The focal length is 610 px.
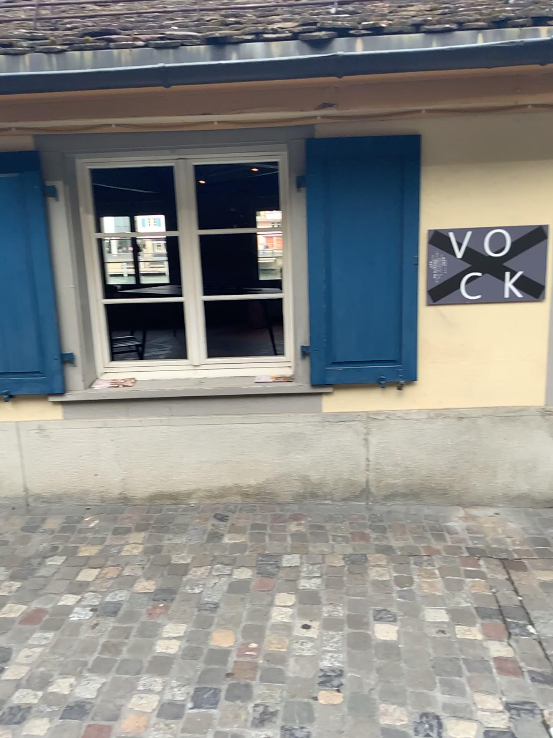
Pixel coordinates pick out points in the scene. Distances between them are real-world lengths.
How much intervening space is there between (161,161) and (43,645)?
7.73 feet

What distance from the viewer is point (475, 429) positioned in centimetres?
334

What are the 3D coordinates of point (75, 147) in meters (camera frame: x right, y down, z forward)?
(-1.04, -1.11, 3.16)

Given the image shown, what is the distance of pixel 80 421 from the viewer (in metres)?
3.34

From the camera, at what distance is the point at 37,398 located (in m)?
3.30

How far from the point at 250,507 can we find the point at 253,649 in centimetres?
114

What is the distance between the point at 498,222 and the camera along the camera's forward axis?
3131 mm

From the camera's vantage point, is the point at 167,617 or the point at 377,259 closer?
the point at 167,617

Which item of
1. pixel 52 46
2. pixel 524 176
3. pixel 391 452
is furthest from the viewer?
pixel 391 452

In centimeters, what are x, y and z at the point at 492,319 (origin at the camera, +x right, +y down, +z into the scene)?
(115, -22, 323)

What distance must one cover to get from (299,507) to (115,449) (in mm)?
1068

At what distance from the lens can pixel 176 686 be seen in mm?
2070

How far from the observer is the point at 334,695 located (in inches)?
80.1

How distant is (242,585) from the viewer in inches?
105

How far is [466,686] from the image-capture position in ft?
6.73

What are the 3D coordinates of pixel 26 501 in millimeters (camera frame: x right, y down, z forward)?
(-1407, 793, 3439)

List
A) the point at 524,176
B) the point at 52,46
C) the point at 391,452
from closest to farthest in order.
the point at 52,46, the point at 524,176, the point at 391,452

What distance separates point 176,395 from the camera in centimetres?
334

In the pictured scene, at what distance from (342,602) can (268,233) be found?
6.36 ft

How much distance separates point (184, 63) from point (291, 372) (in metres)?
1.60

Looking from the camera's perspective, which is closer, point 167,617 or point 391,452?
point 167,617

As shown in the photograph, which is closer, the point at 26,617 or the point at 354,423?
the point at 26,617

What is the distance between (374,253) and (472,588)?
1652 millimetres
